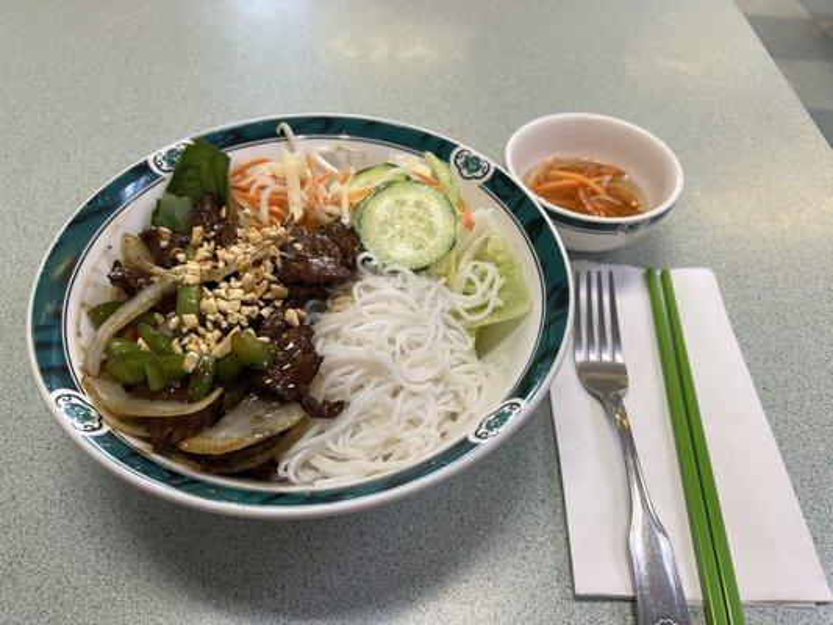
What depth does the camera see the surface at (314,36) at? Tell me briefly. Answer: Close to 65.6 centimetres.
Which of the cucumber slice at (407,224) and the sliced onion at (139,403) is at the greater distance from the camera? Tell me briefly. Answer: The cucumber slice is more distant.
For the white paper napkin at (730,453) and the small white bowl at (605,150), which is farther from the camera? Tell me briefly. Answer: The small white bowl is further away.
